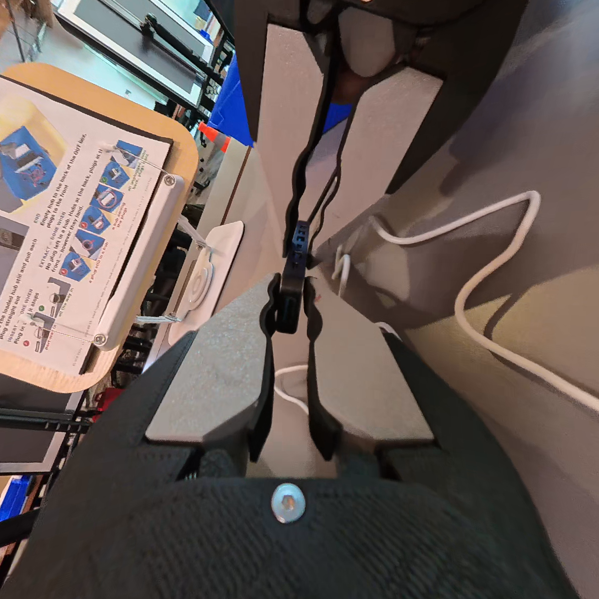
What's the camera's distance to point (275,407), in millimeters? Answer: Approx. 235 millimeters.
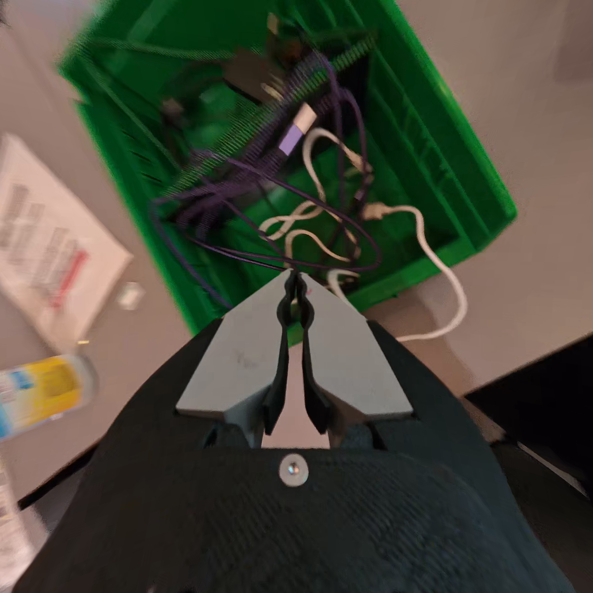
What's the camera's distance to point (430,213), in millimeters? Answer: Approx. 199 millimeters.
